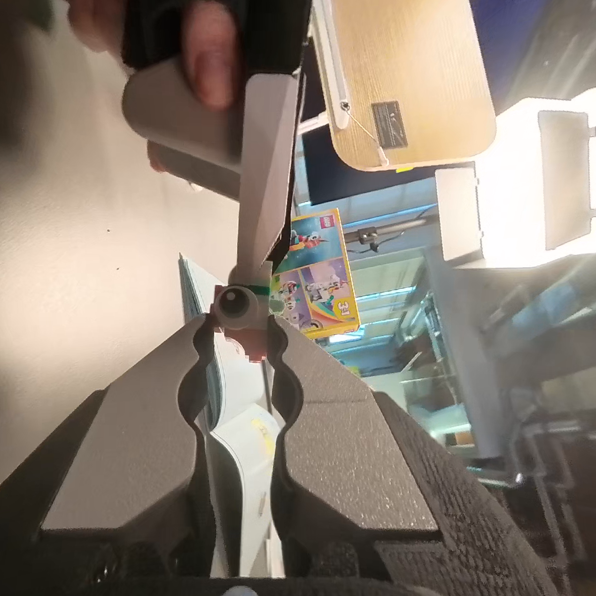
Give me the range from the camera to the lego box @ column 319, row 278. 59 centimeters.
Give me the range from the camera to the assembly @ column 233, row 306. 13 centimeters.
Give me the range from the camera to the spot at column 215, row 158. 13 centimeters.
